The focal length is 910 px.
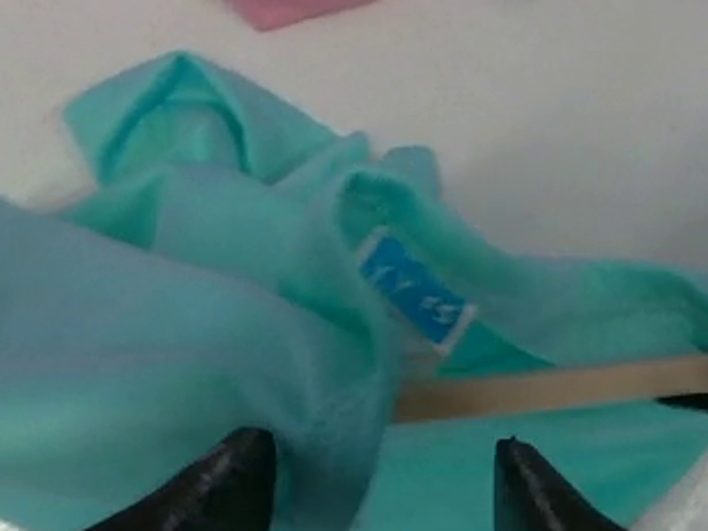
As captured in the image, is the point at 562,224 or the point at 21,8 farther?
the point at 562,224

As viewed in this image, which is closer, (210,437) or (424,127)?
(210,437)

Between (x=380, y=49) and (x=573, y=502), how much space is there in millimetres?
383

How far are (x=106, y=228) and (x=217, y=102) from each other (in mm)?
76

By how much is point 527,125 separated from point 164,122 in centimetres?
18.3

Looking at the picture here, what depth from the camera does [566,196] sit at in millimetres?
470

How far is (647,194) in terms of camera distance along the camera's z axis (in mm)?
479

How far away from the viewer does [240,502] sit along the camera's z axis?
0.420 feet

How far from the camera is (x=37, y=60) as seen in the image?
1.412 feet

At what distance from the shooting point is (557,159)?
47.2cm

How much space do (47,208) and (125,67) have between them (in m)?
0.075

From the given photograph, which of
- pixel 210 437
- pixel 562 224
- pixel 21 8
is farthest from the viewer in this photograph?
pixel 562 224

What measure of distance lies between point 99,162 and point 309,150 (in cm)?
9.5

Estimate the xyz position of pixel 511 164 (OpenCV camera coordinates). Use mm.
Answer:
(81, -51, 467)

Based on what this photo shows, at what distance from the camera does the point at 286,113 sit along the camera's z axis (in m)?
0.443

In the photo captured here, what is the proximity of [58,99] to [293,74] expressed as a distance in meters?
0.109

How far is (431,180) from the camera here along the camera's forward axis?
1.465ft

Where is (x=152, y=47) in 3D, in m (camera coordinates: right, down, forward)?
(-0.094, -0.101, 0.442)

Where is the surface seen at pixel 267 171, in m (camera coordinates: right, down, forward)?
(-0.039, -0.042, 0.421)

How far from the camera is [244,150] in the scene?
0.418 m

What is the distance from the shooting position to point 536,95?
1.562ft

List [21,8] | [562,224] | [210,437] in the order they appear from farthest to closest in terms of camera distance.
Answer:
1. [562,224]
2. [21,8]
3. [210,437]
